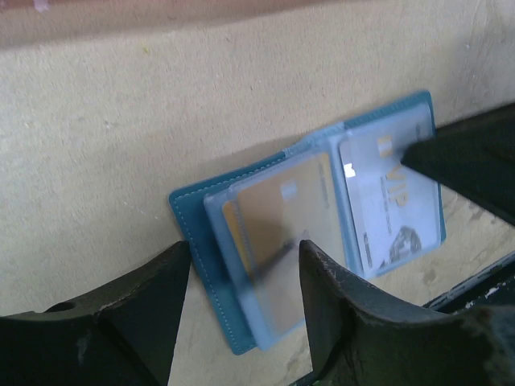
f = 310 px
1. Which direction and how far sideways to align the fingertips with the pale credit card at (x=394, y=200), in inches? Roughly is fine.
Probably 3 in right.
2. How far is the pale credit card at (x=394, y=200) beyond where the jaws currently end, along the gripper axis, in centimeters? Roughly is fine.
Roughly 4 cm ahead of the tips.
